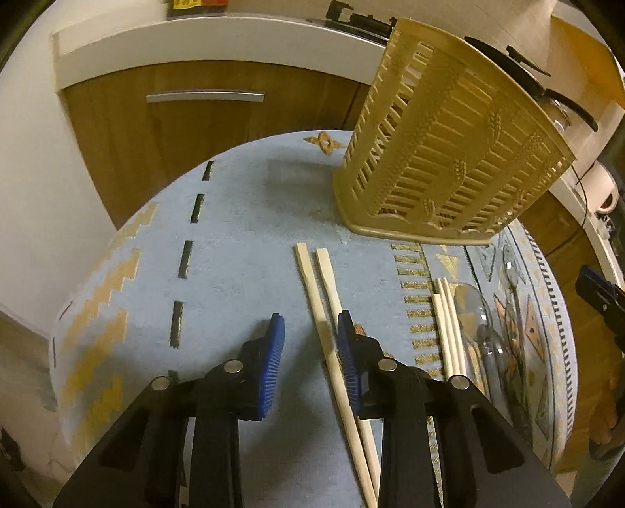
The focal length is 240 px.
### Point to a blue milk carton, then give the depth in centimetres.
I can't see the blue milk carton here.

### beige slotted utensil holder visible?
yes

### What's the depth to the spot at pixel (439,281)?
The depth is 17.1 centimetres.

### Locate a blue patterned tablecloth and estimate the distance from the camera (centimetres).
(233,251), 15.0 centimetres

